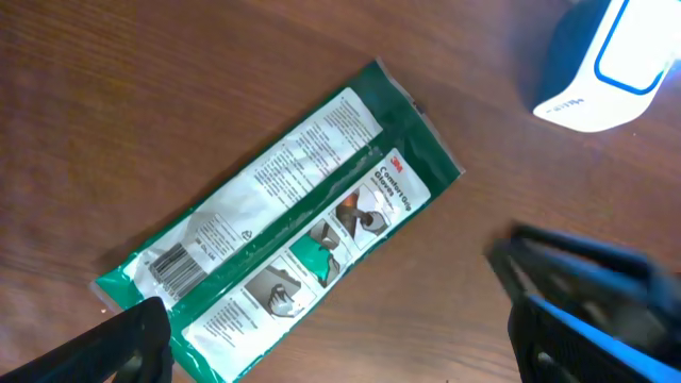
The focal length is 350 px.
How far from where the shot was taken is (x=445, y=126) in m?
0.346

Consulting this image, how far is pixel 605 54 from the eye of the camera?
30.4cm

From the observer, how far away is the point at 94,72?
0.275 metres

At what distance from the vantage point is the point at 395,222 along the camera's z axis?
0.327 meters

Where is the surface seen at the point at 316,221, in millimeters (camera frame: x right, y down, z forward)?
(-22, 26, 303)

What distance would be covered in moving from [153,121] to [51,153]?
0.078 m

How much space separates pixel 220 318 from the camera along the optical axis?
0.284m

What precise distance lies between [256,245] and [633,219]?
431mm

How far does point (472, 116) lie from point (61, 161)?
1.211 ft

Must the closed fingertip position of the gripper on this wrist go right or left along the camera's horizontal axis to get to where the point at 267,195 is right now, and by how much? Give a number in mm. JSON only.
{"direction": "left", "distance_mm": 62}

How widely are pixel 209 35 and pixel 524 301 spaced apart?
0.308 m

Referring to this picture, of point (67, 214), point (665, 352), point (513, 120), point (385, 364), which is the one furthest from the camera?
point (513, 120)

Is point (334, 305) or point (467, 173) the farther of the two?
point (467, 173)

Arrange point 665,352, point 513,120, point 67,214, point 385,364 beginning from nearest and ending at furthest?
point 665,352 < point 67,214 < point 385,364 < point 513,120

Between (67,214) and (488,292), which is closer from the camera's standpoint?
(67,214)

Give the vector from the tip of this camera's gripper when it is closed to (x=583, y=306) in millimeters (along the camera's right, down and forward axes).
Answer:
(128, 26, 84)

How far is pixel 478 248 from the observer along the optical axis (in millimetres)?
354

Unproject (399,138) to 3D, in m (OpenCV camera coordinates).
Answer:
(0.055, -0.051, 0.328)

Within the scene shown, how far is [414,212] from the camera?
333 mm

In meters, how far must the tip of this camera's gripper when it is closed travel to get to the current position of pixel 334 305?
0.234

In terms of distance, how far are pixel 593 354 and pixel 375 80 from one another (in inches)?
11.65

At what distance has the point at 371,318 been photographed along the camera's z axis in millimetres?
327

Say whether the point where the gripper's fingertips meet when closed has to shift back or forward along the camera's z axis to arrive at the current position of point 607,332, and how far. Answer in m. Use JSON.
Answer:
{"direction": "forward", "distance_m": 0.075}

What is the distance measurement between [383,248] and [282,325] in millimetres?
114

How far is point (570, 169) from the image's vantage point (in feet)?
1.254

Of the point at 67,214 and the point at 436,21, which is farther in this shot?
the point at 436,21

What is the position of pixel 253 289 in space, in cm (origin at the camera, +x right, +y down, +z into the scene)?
(-7.4, 8.2, 29.0)
